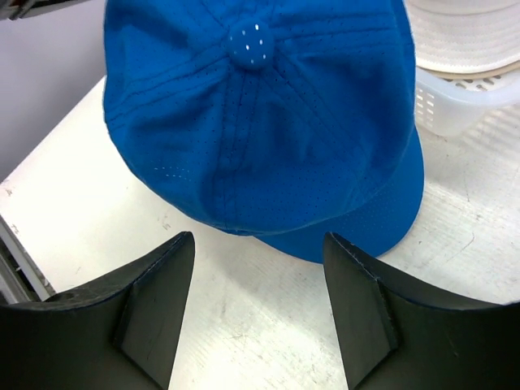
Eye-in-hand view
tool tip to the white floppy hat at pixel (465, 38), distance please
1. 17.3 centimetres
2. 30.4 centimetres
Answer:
2
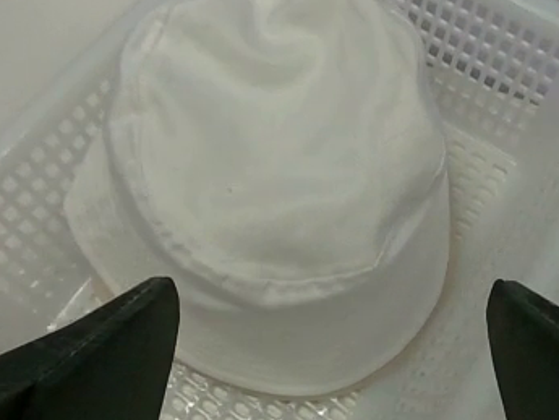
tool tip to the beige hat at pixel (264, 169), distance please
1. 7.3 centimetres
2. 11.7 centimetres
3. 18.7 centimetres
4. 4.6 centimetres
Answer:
2
